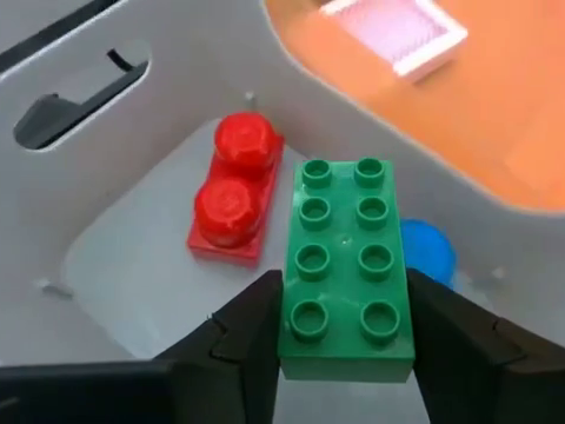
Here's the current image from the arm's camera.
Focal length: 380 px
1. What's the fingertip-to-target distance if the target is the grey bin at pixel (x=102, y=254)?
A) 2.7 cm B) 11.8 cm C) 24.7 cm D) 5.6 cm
B) 11.8 cm
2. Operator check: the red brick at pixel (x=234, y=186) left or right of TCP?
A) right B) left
B) left
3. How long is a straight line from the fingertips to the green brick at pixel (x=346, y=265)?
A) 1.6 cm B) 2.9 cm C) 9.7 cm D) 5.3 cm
A) 1.6 cm
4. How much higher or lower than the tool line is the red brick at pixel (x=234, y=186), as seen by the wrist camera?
1.5 cm up
